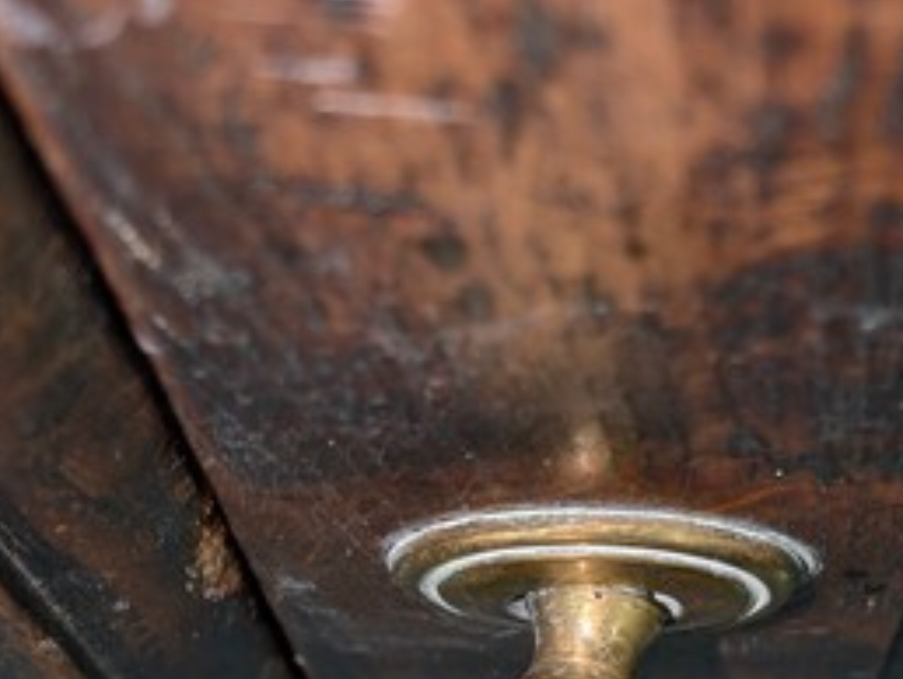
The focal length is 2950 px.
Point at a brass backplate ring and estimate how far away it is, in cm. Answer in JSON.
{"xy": [603, 558], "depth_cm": 40.6}
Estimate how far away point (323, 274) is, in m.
0.348
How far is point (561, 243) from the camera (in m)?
0.338
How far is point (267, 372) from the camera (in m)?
0.371
